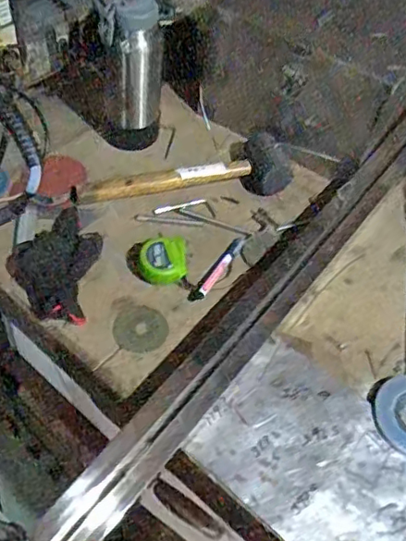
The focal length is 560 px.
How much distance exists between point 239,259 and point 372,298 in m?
0.19

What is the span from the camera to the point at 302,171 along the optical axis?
2.873ft

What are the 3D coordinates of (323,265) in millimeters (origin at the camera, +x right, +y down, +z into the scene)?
(170, -7, 798)

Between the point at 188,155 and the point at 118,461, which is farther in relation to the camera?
the point at 188,155

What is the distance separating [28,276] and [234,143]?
1.424 ft

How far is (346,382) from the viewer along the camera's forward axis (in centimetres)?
71.0

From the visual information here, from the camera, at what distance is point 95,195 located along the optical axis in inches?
32.67

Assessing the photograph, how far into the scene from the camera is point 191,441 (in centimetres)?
65.3

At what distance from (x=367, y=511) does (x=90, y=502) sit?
0.29 metres

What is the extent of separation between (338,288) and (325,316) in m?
0.05

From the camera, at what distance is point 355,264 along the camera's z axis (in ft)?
2.68

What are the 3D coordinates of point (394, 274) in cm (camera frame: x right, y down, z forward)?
(27.9, 0.5, 82.4)

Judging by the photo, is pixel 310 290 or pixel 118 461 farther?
pixel 310 290

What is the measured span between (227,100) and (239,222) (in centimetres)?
25.0

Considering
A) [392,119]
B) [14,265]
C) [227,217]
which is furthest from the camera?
[392,119]

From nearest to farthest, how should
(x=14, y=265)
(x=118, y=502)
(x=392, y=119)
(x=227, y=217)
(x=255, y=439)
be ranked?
(x=118, y=502), (x=255, y=439), (x=14, y=265), (x=227, y=217), (x=392, y=119)

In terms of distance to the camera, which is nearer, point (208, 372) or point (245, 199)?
point (208, 372)

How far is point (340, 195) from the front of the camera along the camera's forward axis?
854 mm

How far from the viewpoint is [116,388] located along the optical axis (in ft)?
2.26

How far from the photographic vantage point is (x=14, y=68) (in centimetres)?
70.2

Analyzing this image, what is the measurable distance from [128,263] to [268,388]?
0.25 metres

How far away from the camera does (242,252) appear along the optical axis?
0.81 meters

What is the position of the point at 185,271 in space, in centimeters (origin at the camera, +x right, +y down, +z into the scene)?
(-2.4, 0.1, 77.3)
